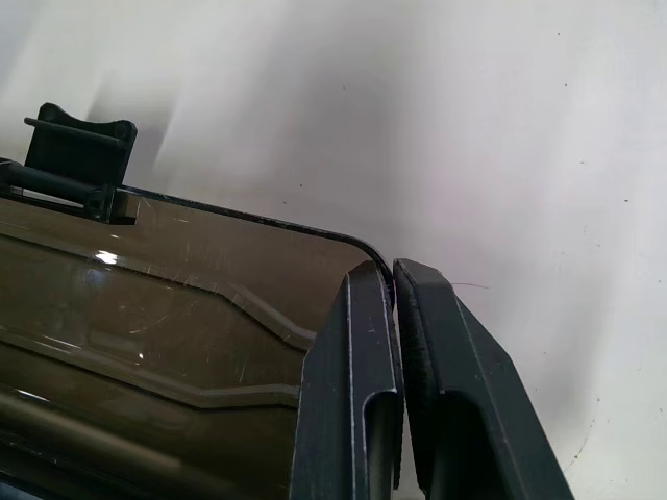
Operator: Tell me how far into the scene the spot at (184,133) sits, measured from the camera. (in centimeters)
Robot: 14.1
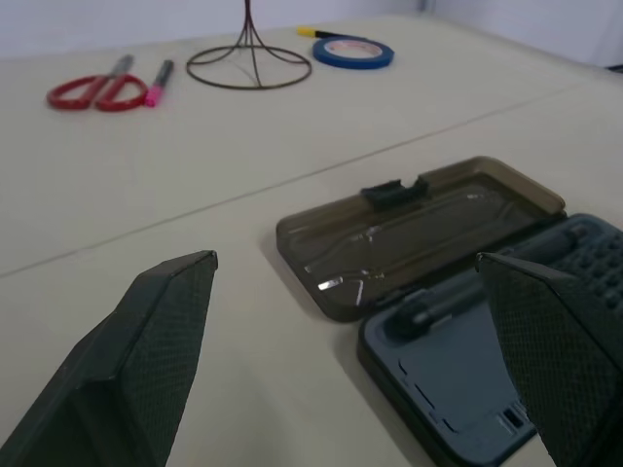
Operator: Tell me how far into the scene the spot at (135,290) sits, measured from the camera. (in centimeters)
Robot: 7.2
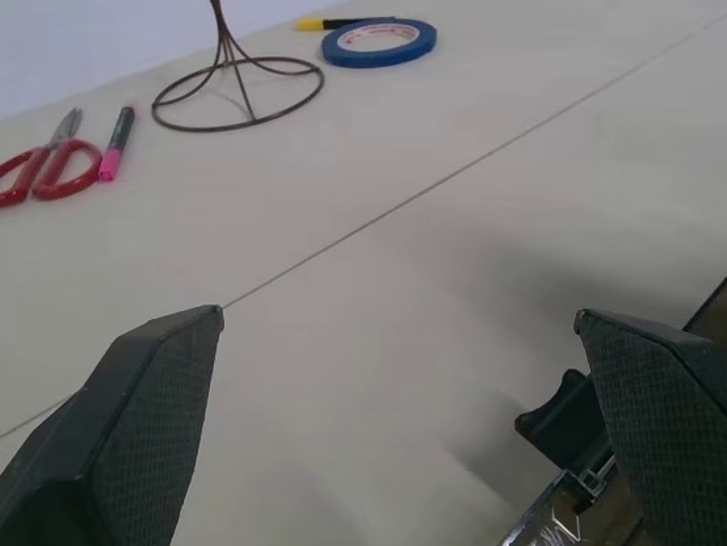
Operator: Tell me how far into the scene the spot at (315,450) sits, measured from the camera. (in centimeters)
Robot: 18.7
